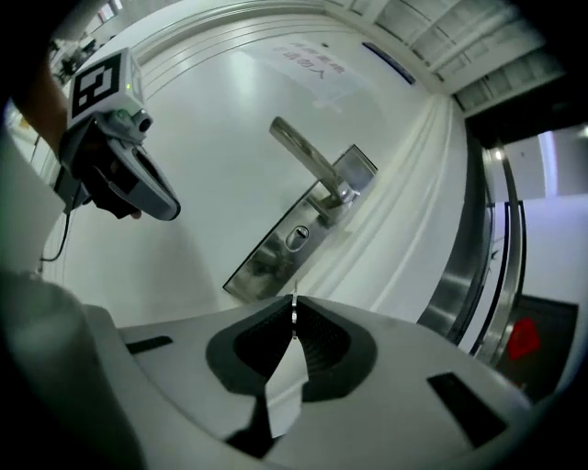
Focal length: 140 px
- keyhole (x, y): (297, 238)
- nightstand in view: No
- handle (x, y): (308, 163)
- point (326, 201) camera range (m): 0.193
